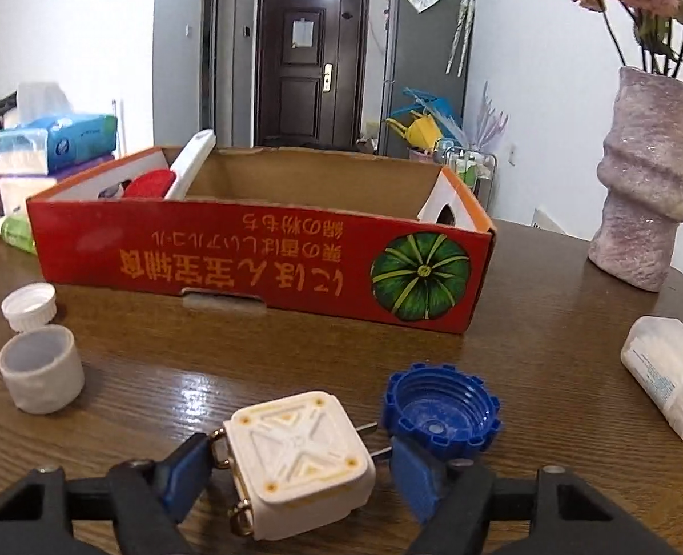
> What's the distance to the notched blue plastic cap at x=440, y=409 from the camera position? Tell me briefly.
I'd say 18.3 cm.
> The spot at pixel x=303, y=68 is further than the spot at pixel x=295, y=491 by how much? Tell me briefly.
About 410.0 cm further away.
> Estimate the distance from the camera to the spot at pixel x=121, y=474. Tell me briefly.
That's 7.8 cm.
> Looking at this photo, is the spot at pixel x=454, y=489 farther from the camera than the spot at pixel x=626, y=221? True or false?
False.
